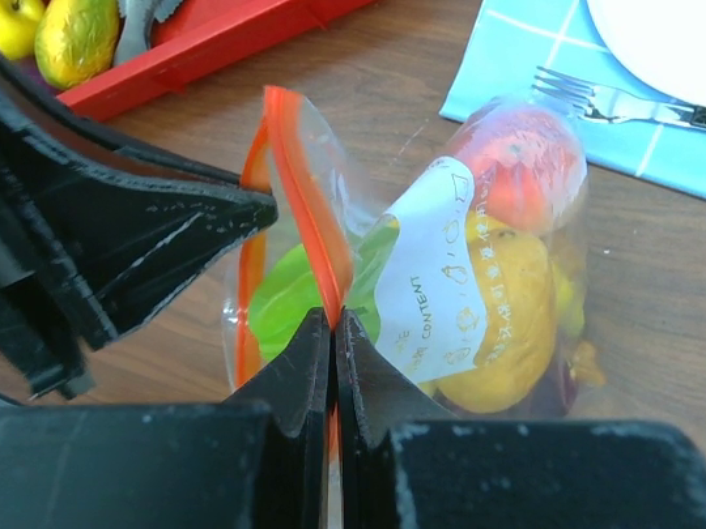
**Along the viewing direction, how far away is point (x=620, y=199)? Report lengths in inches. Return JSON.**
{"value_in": 13.7}

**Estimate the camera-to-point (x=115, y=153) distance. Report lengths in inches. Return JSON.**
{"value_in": 6.1}

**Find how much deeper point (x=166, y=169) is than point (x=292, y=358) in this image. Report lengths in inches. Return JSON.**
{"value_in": 2.6}

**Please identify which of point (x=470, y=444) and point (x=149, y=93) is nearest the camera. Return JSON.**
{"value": "point (x=470, y=444)"}

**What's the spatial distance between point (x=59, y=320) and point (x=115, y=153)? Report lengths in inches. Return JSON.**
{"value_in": 2.2}

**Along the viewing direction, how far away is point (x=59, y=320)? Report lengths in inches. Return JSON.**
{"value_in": 6.2}

